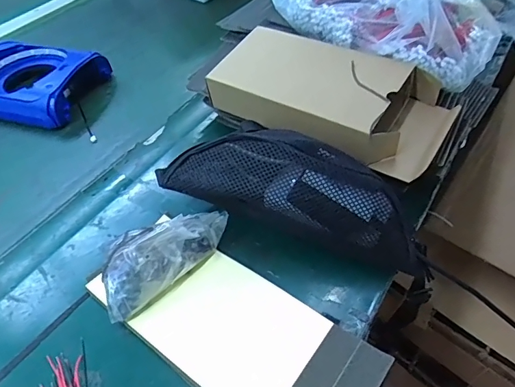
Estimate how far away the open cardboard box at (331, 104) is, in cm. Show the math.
Opposite edges: (227, 54), (444, 138)
Actual size ≈ 29.7 cm
Size in pixels = √((444 − 227)² + (138 − 54)²) = 233 px
Focal length ≈ 420 px
Depth = focal length × actual size ÷ size in pixels = 420 × 29.7 ÷ 233 = 53.5 cm
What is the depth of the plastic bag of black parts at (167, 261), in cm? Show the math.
Opposite edges: (106, 306), (226, 212)
Actual size ≈ 16.4 cm
Size in pixels = √((226 − 106)² + (306 − 212)²) = 152 px
Depth = focal length × actual size ÷ size in pixels = 420 × 16.4 ÷ 152 = 45.3 cm
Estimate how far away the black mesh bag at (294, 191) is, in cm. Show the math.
Opposite edges: (155, 172), (431, 274)
Actual size ≈ 32.6 cm
Size in pixels = √((431 − 155)² + (274 − 172)²) = 294 px
Depth = focal length × actual size ÷ size in pixels = 420 × 32.6 ÷ 294 = 46.6 cm
